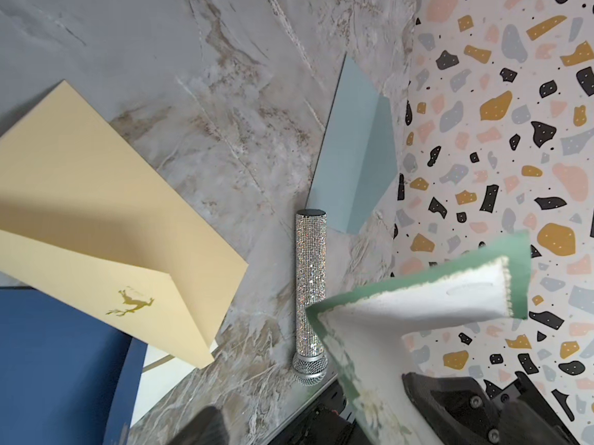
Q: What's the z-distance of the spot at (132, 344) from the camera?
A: 12.1 inches
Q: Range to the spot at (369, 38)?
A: 19.6 inches
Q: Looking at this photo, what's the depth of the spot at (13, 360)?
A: 10.6 inches
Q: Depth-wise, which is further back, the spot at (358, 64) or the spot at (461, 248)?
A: the spot at (461, 248)
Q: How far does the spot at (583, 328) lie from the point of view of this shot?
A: 21.2 inches
